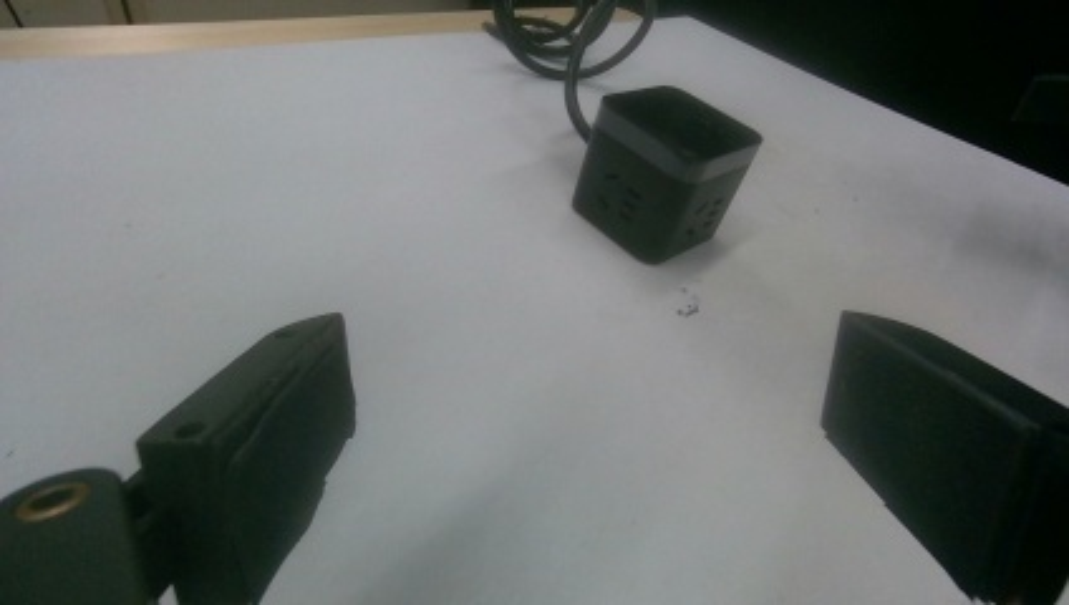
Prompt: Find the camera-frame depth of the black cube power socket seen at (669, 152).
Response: 22.1 centimeters

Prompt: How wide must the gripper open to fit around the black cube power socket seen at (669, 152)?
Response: 7.2 centimeters

